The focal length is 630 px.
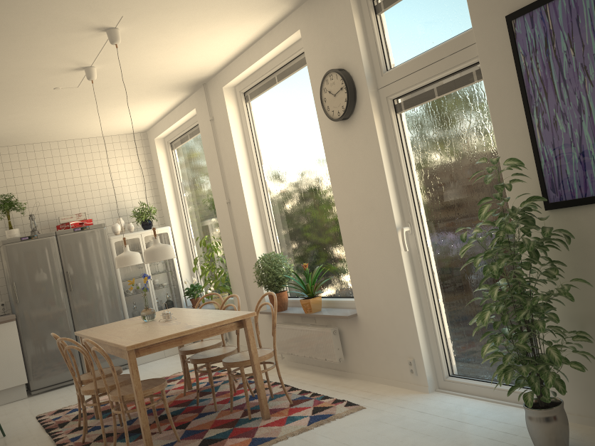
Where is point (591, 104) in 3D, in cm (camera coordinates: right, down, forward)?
(133, -54, 286)

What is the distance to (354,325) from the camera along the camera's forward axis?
4886 millimetres

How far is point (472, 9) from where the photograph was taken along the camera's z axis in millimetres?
3367

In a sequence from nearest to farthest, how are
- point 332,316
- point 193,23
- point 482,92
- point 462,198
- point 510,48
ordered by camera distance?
point 510,48 < point 482,92 < point 462,198 < point 193,23 < point 332,316

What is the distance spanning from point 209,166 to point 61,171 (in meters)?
2.24

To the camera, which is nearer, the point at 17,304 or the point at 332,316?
the point at 332,316

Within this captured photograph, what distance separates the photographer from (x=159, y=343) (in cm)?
408

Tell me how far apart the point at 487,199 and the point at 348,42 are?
5.90 ft

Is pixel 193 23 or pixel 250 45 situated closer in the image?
pixel 193 23

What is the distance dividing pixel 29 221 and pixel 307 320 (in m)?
4.02

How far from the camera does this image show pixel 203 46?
17.3ft

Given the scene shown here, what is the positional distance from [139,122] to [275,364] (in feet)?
14.0

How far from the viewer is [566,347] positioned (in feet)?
9.70

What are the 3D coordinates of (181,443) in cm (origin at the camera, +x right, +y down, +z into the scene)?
(-77, 146, 419)

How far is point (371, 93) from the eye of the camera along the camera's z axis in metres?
4.25

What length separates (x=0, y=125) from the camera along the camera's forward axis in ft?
21.4

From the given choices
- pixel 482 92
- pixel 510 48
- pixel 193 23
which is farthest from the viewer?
pixel 193 23

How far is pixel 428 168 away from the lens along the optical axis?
4040 millimetres

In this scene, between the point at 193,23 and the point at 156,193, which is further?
the point at 156,193

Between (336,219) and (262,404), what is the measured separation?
1620 millimetres

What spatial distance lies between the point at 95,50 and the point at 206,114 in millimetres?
1907

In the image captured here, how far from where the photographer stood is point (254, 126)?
6117mm

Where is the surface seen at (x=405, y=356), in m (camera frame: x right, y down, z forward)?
(0.75, 0.93, 4.40)
